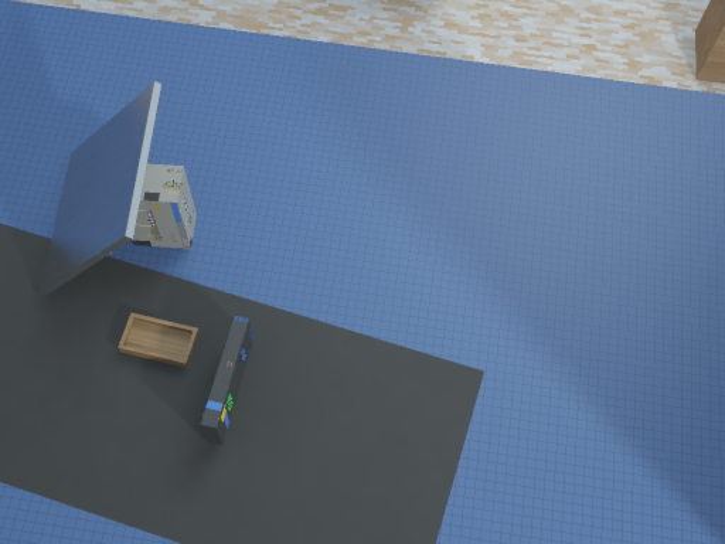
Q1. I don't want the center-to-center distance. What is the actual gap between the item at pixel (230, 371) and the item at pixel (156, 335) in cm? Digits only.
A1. 4.0

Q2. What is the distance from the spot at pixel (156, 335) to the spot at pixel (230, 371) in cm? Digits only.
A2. 11.2

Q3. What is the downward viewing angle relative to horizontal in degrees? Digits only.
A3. 63

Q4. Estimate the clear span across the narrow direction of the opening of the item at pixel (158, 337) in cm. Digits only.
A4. 3.1

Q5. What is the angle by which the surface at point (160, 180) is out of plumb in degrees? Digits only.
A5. 90

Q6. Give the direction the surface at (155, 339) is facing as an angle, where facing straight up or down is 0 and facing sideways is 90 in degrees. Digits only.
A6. 0

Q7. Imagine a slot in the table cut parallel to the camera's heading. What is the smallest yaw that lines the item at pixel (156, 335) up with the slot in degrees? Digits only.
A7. 79

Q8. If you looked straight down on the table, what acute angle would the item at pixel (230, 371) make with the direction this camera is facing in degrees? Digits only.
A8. 10

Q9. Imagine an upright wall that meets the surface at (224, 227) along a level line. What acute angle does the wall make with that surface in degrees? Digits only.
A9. 90

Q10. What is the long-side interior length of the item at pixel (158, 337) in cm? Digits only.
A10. 6.3

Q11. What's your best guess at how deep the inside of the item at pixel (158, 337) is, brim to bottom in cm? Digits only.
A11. 0.8

